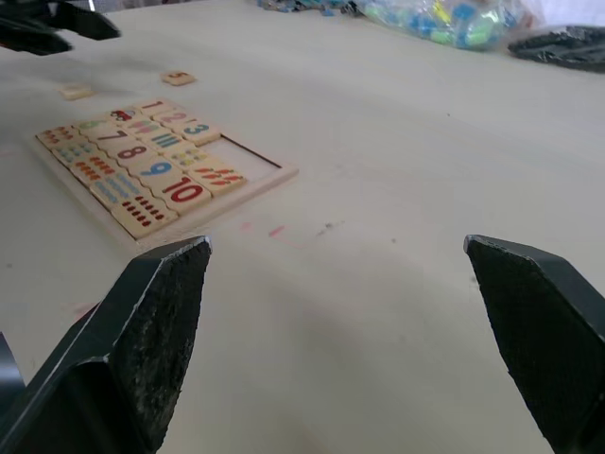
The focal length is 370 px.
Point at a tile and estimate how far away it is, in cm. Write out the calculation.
Pixel: (144, 215)
Edges: (122, 225), (164, 202)
Size in pixels = sqrt((164 - 122)^2 + (225 - 202)^2) = 48 px
Physical size ≈ 2.8 cm
Distance = focal length * physical size / size in pixels = 370 * 2.8 / 48 = 21.6 cm
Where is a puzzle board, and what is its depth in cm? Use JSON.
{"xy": [154, 170], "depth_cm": 26.1}
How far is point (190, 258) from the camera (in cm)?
8.7
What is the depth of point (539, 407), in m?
0.072
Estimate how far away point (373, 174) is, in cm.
26.5
